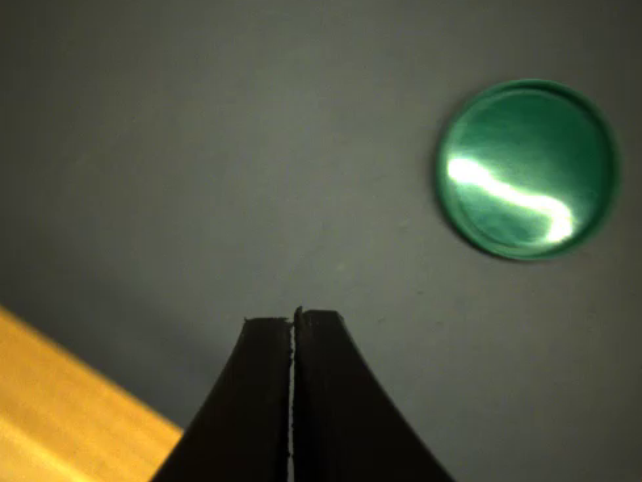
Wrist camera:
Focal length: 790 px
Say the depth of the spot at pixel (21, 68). approximately 33.7 cm
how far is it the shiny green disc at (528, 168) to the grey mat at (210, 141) approximately 13.5 cm
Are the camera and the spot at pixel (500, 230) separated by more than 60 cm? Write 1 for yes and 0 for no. 0
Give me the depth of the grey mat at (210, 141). approximately 33.8 cm
